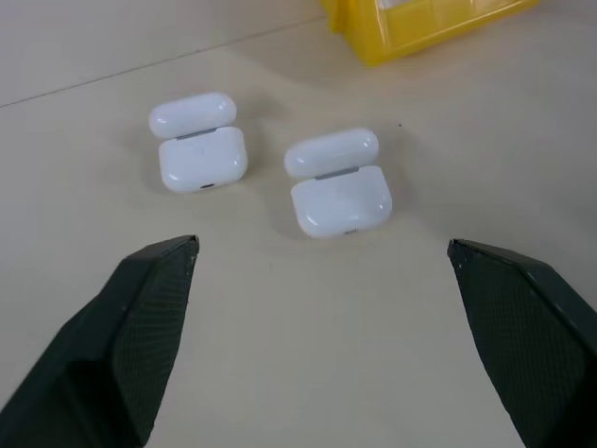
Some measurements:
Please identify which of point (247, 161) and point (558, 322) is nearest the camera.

point (558, 322)

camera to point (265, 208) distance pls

229 millimeters

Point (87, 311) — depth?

61 millimeters

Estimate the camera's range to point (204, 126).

223 millimeters

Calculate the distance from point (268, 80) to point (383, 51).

85 millimeters

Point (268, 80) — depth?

268 millimeters

